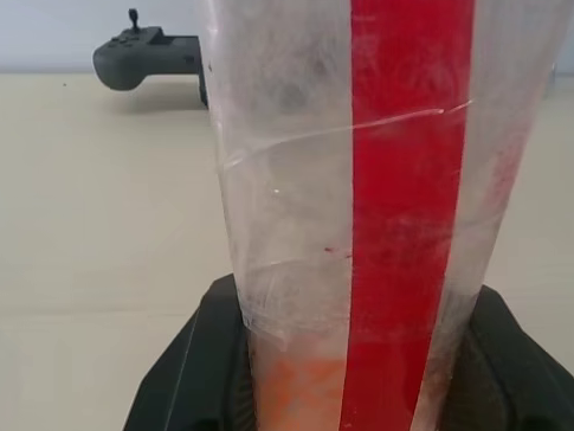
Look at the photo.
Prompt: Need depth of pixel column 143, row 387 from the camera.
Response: 6.2 cm

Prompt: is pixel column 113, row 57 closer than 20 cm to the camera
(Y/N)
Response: N

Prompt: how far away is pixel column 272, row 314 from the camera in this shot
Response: 6.5 cm

